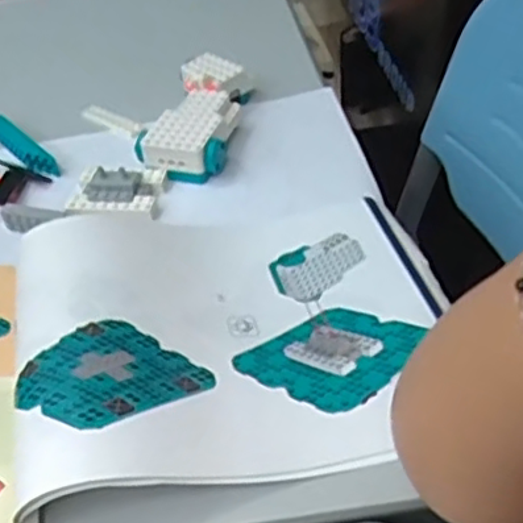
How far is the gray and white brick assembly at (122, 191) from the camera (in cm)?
51.3
